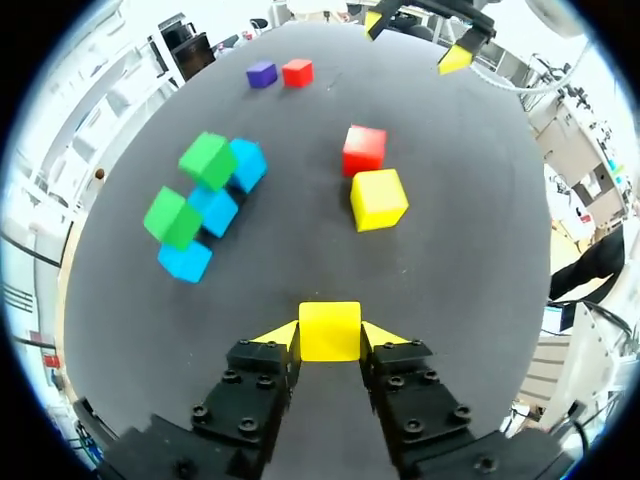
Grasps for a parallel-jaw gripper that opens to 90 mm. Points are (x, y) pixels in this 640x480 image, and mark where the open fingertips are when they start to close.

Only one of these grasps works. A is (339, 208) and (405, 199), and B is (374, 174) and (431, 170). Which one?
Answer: A

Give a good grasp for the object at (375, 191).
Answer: [[338, 216], [407, 197]]

